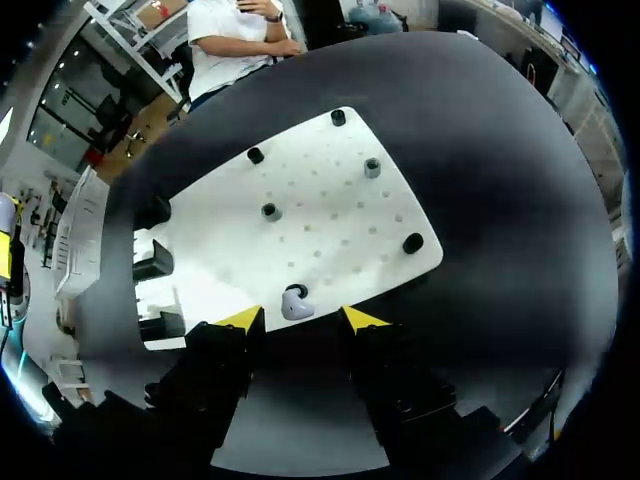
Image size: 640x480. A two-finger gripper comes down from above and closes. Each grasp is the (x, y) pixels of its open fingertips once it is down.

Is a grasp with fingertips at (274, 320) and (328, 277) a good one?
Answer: Yes

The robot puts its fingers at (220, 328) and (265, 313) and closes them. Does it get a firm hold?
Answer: No

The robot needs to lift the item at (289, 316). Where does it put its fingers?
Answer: [[292, 335], [317, 273]]

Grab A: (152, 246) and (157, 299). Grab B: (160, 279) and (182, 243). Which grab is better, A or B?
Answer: A

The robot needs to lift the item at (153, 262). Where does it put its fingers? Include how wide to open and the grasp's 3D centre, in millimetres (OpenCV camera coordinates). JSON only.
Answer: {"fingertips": [[140, 286], [185, 246]], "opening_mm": 89, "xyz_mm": [-146, 35, 169]}

